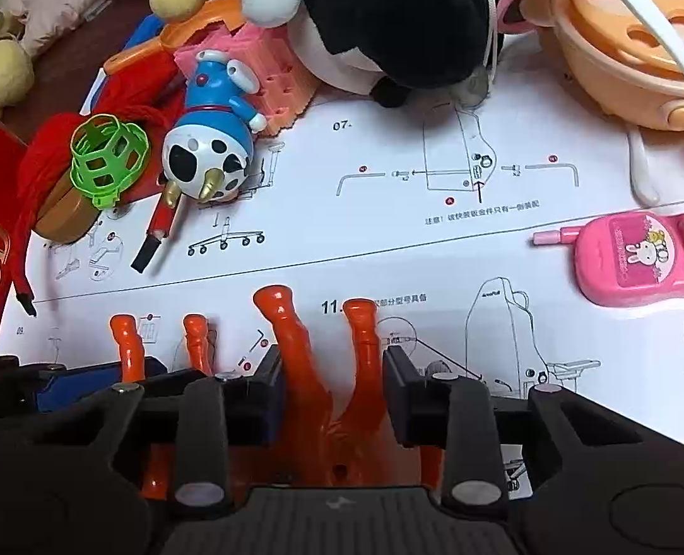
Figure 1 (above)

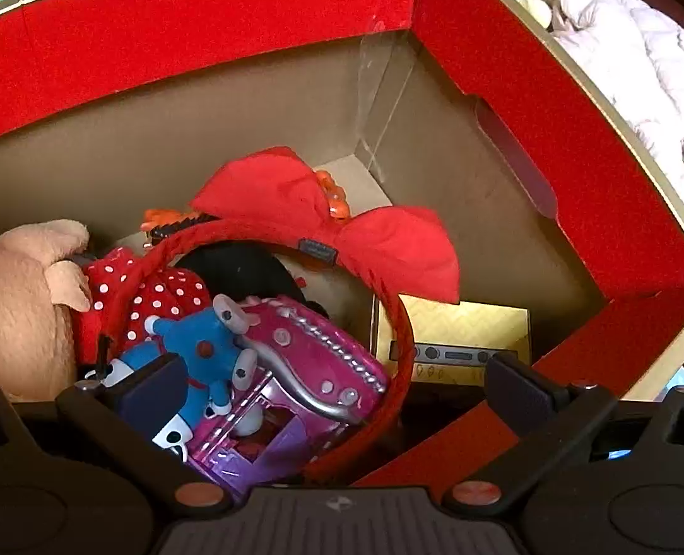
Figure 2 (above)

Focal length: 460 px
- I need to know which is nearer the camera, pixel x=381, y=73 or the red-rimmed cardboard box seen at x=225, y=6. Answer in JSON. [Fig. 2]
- {"estimate": "red-rimmed cardboard box seen at x=225, y=6"}
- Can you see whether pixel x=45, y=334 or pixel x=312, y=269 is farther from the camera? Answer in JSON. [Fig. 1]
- {"estimate": "pixel x=45, y=334"}
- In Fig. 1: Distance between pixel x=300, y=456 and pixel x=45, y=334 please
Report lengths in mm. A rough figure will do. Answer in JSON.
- {"estimate_mm": 257}
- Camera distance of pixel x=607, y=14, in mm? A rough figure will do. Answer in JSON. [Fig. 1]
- {"estimate_mm": 155}
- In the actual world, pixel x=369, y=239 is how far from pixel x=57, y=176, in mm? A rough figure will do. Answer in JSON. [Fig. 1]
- {"estimate_mm": 260}
